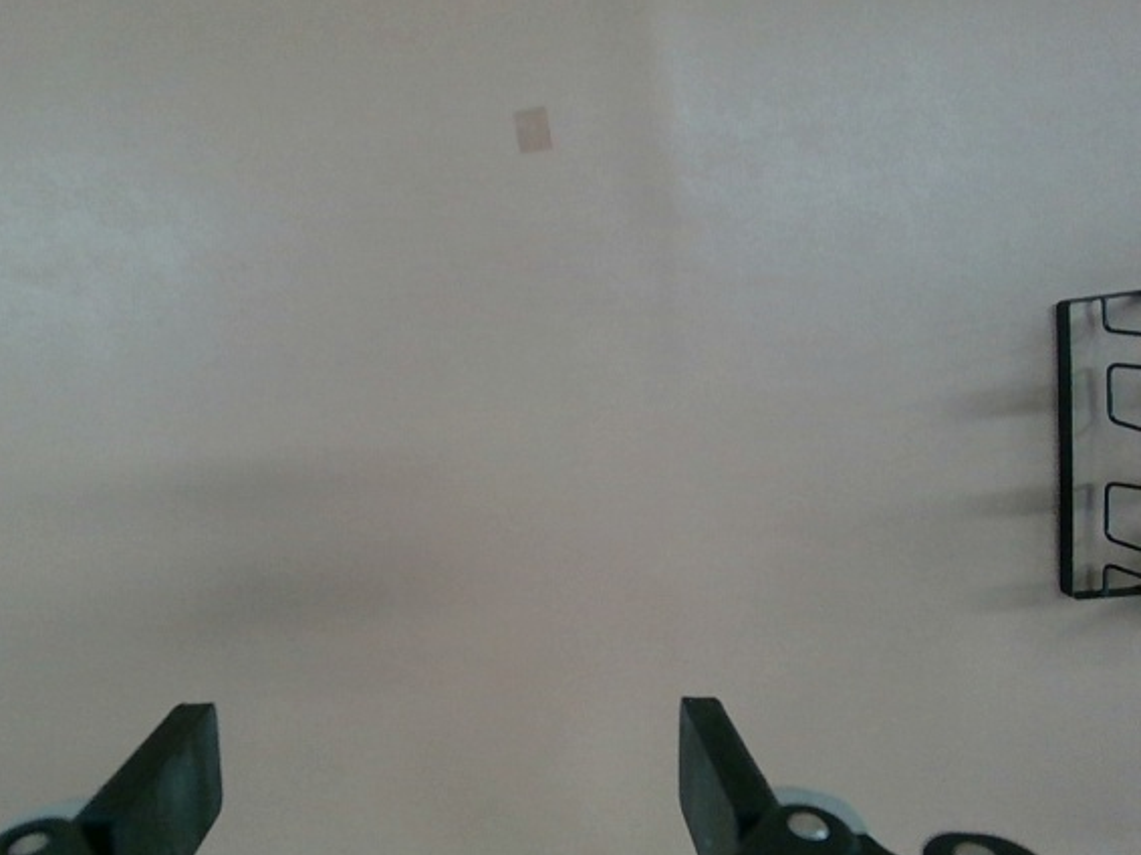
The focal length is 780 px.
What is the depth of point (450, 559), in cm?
61.0
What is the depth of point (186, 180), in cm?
57.7
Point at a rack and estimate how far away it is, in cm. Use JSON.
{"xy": [1097, 329], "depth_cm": 56.4}
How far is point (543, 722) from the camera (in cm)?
62.7
